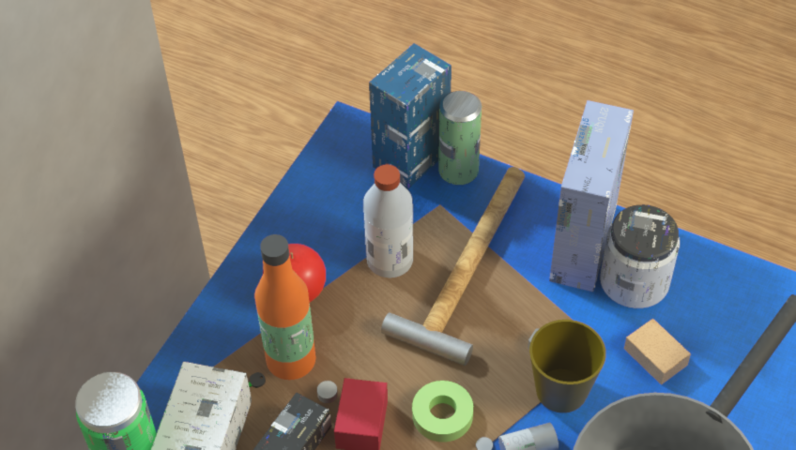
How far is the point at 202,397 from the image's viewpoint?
1.57m

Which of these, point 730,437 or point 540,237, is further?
point 540,237

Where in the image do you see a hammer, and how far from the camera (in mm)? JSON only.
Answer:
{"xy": [456, 283], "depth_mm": 1704}

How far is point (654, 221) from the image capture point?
5.428 feet

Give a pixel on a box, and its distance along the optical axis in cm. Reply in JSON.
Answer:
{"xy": [657, 351], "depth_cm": 164.2}

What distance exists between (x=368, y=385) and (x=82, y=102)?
24.37 inches

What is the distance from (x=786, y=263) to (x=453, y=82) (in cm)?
76.0

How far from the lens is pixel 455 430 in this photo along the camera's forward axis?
5.212 ft

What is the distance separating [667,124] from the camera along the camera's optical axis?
2.77 meters

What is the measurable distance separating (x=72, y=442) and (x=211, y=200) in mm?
598

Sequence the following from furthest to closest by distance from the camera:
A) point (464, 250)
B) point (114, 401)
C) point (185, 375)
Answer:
1. point (464, 250)
2. point (185, 375)
3. point (114, 401)

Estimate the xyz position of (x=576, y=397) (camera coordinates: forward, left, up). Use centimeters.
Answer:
(158.5, -20.4, -19.8)

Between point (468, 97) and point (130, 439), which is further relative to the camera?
point (468, 97)

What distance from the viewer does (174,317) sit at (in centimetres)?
244.9

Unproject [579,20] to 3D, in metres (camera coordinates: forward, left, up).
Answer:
(2.947, -0.386, 0.436)

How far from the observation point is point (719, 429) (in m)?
1.51

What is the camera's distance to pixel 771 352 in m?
1.52

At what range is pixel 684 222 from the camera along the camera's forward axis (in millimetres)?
2619

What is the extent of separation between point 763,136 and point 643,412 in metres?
1.35
